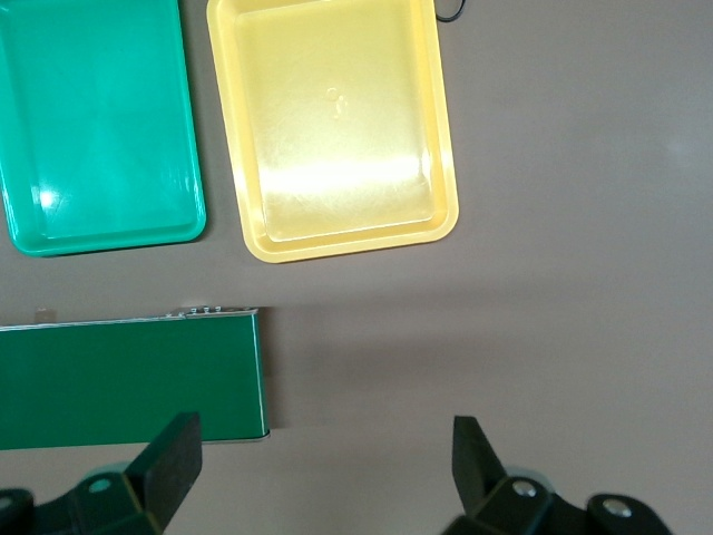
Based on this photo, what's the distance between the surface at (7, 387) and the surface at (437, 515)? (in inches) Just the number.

22.5

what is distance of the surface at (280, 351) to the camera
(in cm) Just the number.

56.9

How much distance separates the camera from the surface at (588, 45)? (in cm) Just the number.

51.8

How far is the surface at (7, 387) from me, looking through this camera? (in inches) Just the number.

20.3

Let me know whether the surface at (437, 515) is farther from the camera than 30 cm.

Yep.

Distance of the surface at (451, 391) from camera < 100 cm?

Yep.

